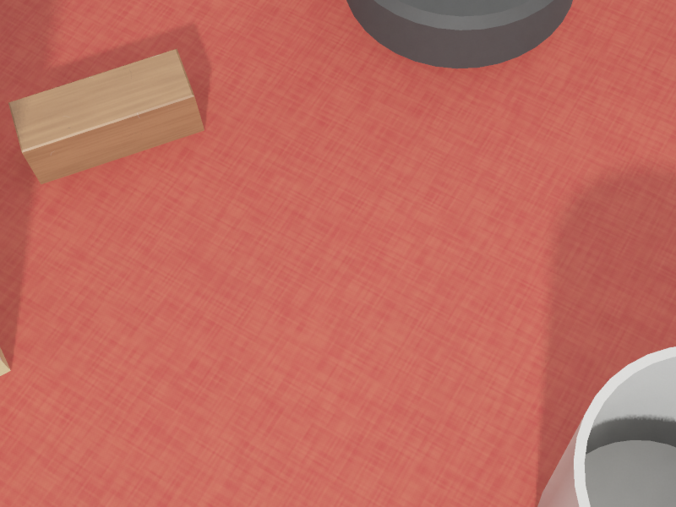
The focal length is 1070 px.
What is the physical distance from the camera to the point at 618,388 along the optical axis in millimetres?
311

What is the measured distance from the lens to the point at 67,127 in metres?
0.435

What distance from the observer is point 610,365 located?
40.9 centimetres

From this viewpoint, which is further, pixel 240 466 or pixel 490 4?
pixel 490 4

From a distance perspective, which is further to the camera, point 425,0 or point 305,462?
point 425,0

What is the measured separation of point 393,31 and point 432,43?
0.060 ft

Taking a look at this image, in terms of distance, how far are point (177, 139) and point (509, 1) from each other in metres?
0.153

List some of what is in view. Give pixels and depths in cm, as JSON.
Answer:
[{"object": "block", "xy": [106, 117], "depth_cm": 43.6}]

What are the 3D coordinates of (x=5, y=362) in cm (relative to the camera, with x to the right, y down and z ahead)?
(-13.0, 4.2, 41.6)

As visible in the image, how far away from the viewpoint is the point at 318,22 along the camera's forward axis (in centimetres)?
48.7

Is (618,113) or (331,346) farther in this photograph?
(618,113)

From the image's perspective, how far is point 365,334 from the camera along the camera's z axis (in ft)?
1.375

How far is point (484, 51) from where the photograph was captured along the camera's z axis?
457 millimetres

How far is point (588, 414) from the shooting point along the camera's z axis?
30.4 cm

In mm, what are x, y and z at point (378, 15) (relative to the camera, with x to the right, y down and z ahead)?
(18, -102, 458)

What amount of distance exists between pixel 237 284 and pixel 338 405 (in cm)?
6.6

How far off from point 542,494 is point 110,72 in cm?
24.3

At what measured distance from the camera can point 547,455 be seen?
0.395 m
